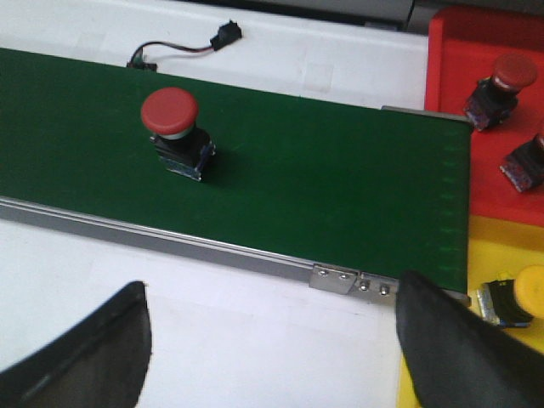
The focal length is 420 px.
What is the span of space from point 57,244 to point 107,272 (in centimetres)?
5.8

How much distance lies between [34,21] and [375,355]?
1.773 feet

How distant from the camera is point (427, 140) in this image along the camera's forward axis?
1.147 ft

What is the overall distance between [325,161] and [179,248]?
157mm

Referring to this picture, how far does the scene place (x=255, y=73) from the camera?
1.553 feet

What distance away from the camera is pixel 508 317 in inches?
12.68

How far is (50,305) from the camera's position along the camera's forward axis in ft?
1.221

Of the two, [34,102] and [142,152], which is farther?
[34,102]

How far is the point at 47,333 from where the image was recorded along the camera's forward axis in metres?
0.362

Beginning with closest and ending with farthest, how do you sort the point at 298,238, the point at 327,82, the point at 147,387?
the point at 298,238
the point at 147,387
the point at 327,82

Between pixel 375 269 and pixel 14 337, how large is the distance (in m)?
0.309

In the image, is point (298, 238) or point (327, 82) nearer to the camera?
point (298, 238)

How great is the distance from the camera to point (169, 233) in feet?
1.062

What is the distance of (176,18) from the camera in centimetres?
51.5

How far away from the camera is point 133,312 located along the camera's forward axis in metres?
0.099

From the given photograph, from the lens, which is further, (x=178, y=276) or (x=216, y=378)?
(x=178, y=276)

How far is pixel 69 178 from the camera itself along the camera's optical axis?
34.4 cm

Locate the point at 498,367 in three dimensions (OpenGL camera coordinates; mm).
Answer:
(38, -28, -69)

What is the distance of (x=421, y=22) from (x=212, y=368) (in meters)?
0.431

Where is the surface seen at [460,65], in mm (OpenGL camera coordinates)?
(212, 143, -469)

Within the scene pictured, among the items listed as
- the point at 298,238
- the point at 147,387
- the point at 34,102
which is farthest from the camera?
the point at 34,102

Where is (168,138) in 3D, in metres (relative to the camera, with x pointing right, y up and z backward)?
(-0.069, 0.039, -0.288)

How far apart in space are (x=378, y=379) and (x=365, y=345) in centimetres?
2.7
